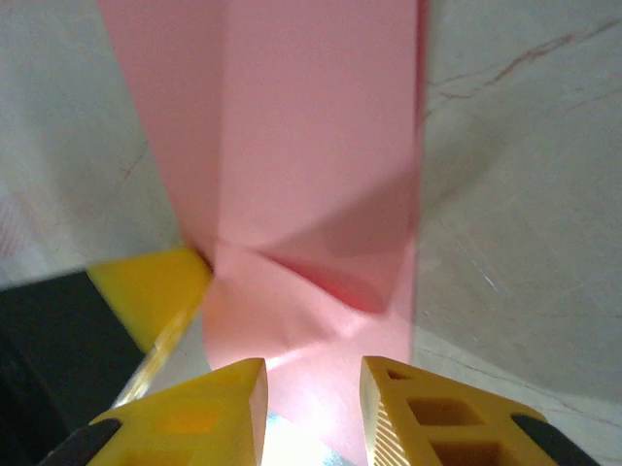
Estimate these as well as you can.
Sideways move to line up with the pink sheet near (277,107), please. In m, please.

Left by 0.009 m

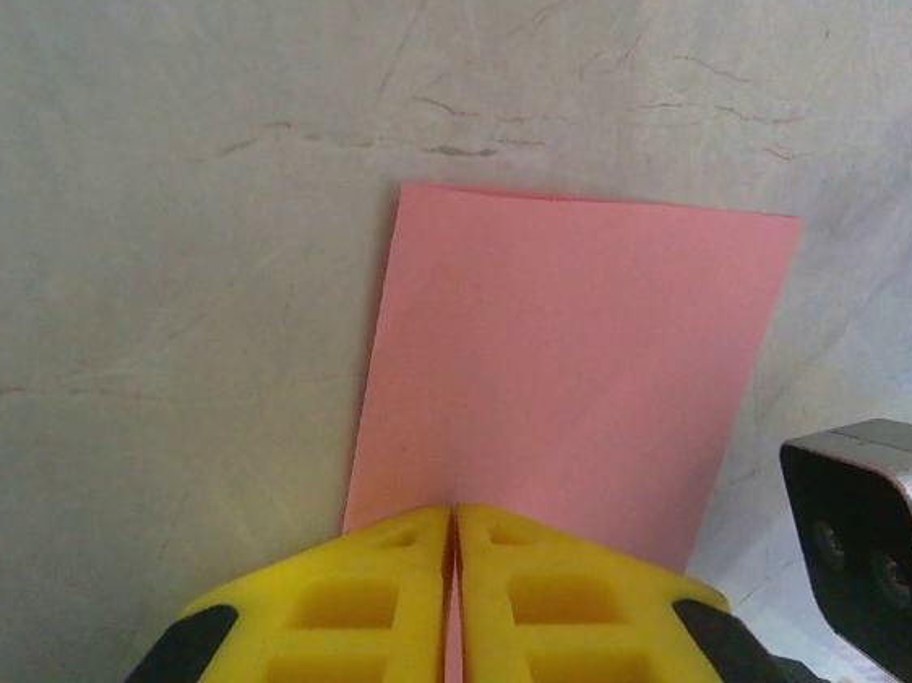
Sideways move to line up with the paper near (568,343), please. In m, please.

Right by 0.018 m

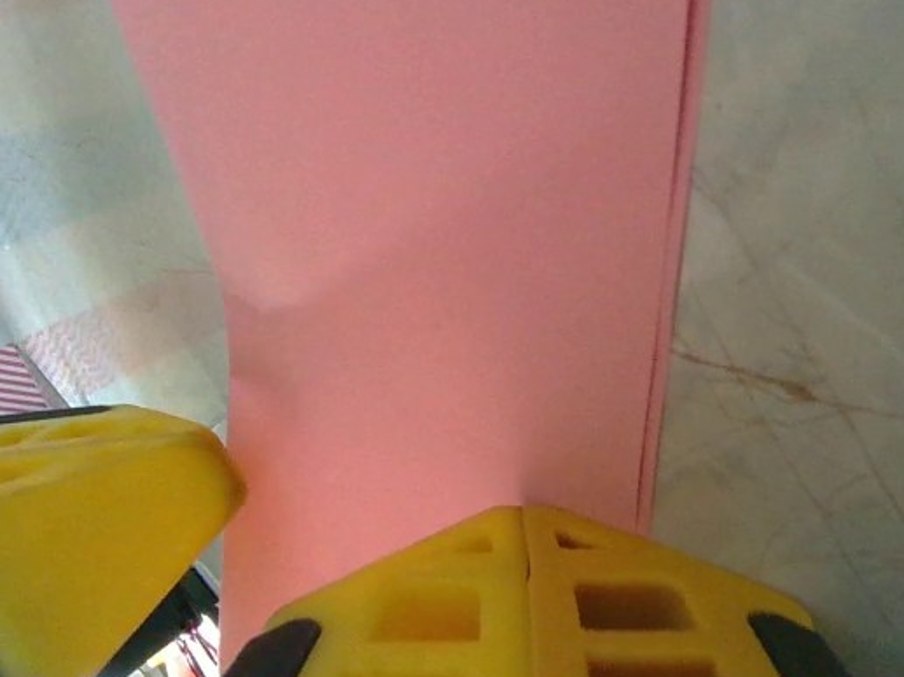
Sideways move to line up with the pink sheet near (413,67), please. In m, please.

Left by 0.012 m

